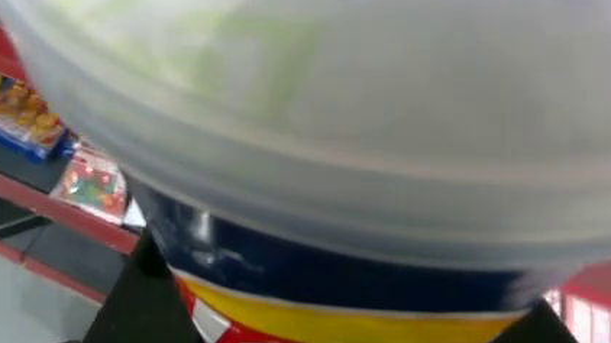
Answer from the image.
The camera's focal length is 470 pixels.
The spot at pixel (16,262) or the spot at pixel (13,106), farther from camera?
Answer: The spot at pixel (16,262).
Can you tell me whether the spot at pixel (16,149) or the spot at pixel (29,236) is closer to the camera?
Answer: The spot at pixel (16,149).
Quick one: depth of the spot at pixel (119,194)? Roughly is fine. Say it as you would aloud.
Answer: Twenty-eight inches.
Check the photo: how much farther is the spot at pixel (107,219) than the spot at pixel (2,52)? Roughly is fine. Say it as you would aloud.
Answer: Fourteen inches.
How far do you reckon the spot at pixel (29,236) is from the spot at pixel (2,52)? Roughly is fine. Say it as you would aloud.
Answer: Thirty-six inches.
